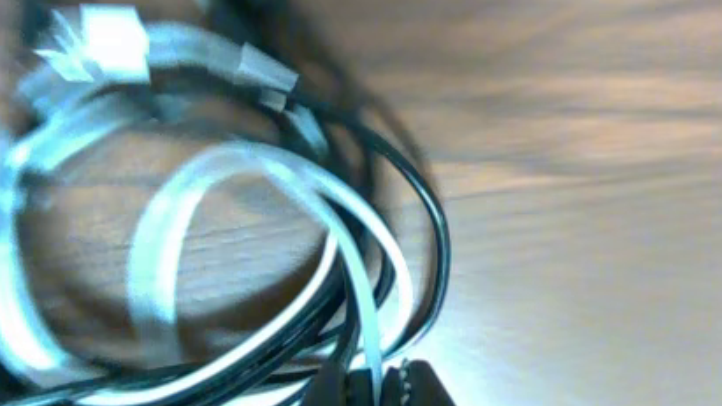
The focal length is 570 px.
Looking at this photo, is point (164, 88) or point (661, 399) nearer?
point (164, 88)

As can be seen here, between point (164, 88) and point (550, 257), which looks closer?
point (164, 88)

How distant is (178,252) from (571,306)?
138mm

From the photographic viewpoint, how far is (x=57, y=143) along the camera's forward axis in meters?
0.178

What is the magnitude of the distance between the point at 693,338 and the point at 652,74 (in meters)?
0.100

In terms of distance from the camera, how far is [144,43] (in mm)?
178

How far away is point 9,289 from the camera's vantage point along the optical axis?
0.179 metres

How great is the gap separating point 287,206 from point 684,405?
168 millimetres

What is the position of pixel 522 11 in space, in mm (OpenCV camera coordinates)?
(55, -65, 191)

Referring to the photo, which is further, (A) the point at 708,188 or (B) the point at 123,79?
(A) the point at 708,188

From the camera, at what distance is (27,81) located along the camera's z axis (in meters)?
0.175

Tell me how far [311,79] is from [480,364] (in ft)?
0.375

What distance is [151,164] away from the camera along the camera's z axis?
18.2 cm

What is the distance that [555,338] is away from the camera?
0.204 metres

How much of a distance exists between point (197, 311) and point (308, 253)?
40mm

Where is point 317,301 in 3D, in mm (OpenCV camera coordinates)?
(-14, 32, 185)

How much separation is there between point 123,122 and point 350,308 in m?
0.093

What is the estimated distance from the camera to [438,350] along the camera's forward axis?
0.199 meters

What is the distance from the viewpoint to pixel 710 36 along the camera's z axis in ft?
0.658

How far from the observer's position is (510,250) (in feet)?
0.653

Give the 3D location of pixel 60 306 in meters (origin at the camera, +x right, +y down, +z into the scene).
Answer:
(-0.095, 0.033, 0.183)
